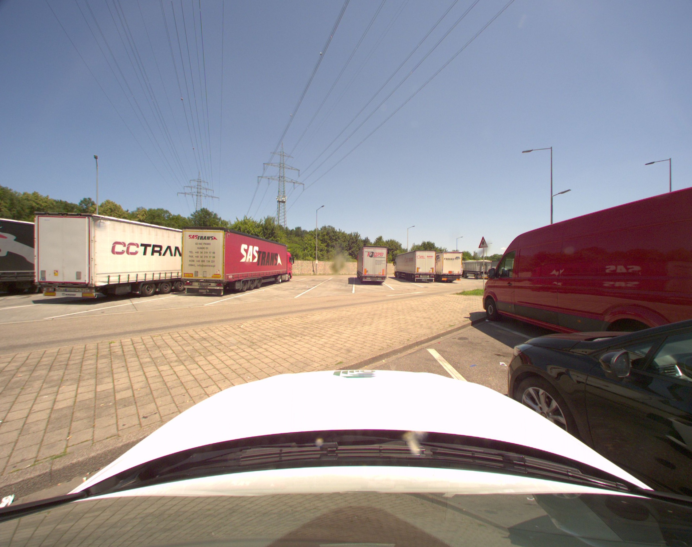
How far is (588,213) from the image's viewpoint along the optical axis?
4.55 meters

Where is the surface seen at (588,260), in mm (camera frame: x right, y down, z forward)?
(4074, -201, 4436)

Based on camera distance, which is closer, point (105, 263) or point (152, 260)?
point (105, 263)

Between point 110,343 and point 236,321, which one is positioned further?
point 236,321

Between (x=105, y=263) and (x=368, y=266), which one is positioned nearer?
(x=105, y=263)

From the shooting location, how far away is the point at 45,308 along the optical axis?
35.5 ft

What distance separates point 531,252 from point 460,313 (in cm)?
328

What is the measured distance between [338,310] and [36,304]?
13.9 m

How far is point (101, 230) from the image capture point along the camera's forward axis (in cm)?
1178

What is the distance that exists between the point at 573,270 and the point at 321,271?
46.2 m

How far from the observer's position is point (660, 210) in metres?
3.41

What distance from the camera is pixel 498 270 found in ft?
25.6

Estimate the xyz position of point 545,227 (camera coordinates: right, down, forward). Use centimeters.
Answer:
(429, -96, 570)

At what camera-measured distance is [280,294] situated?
1740 cm

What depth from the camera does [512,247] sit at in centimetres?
703

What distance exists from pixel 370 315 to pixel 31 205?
116 meters

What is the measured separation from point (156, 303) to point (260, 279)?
8.85 metres

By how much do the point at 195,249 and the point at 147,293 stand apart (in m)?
3.47

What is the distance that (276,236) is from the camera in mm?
45864

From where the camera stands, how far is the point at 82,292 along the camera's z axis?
38.7 feet

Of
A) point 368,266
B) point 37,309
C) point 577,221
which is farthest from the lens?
point 368,266

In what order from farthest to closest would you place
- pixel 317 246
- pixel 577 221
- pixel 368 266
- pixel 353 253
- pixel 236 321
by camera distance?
1. pixel 353 253
2. pixel 317 246
3. pixel 368 266
4. pixel 236 321
5. pixel 577 221

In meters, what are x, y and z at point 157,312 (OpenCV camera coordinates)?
(-7.63, 1.56, 10.19)
